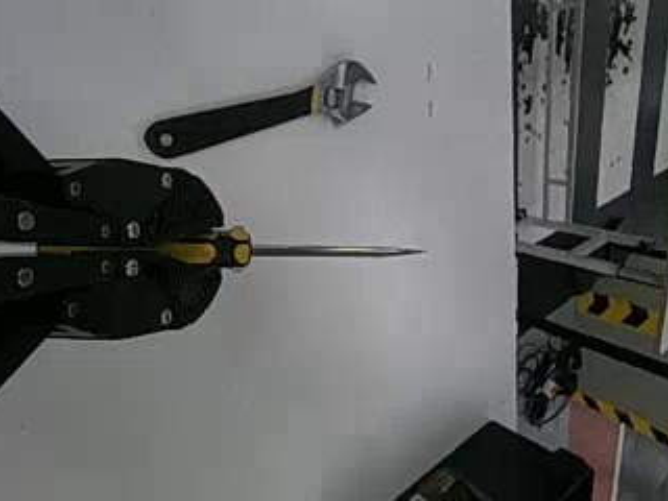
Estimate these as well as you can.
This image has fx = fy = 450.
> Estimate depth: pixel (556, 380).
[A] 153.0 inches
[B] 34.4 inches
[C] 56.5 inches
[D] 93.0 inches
[D] 93.0 inches
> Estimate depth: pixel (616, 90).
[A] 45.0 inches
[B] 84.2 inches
[B] 84.2 inches
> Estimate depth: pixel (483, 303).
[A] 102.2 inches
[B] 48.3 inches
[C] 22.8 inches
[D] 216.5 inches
[C] 22.8 inches
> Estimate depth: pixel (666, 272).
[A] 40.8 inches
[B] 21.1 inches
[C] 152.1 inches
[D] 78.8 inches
[A] 40.8 inches
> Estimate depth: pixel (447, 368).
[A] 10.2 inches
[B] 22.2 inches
[B] 22.2 inches
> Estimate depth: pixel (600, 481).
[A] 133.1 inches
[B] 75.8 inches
[A] 133.1 inches
